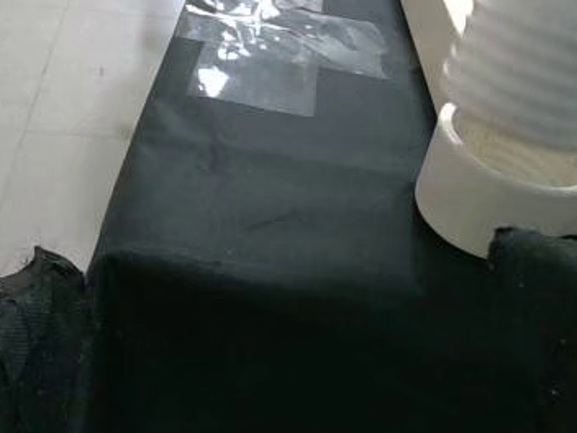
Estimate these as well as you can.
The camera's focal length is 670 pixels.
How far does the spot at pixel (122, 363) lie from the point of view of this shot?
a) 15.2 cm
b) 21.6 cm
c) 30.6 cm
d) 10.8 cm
b)
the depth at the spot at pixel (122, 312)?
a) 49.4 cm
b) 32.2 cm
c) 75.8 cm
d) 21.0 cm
d)
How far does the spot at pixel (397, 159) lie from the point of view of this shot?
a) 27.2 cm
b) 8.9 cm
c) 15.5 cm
a)
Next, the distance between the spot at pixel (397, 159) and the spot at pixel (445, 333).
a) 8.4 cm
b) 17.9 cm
a)
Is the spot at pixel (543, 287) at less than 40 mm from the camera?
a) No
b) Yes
a)
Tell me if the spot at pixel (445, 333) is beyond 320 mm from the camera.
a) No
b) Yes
a)
